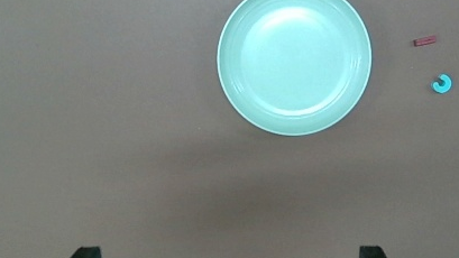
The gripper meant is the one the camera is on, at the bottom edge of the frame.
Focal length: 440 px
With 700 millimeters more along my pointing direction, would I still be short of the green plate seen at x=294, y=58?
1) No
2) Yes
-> 1) No
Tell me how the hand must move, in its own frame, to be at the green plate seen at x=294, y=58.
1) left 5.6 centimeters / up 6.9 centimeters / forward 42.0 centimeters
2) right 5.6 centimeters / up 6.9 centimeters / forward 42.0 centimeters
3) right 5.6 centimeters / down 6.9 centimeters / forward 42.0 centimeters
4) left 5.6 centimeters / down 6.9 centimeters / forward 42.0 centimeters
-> 2) right 5.6 centimeters / up 6.9 centimeters / forward 42.0 centimeters
